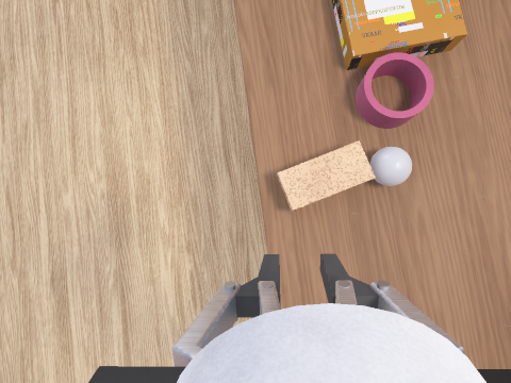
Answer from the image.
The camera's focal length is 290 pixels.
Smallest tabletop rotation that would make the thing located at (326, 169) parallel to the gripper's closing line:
21°
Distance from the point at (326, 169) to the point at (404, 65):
19.6 centimeters
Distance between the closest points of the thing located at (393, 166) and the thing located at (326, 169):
0.5 centimeters
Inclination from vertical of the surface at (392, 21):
90°
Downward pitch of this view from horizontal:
83°
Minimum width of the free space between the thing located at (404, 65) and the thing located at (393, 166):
3.7 centimeters
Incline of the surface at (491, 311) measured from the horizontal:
0°
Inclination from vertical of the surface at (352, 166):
90°
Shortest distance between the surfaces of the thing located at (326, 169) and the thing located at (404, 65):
5.0 centimeters
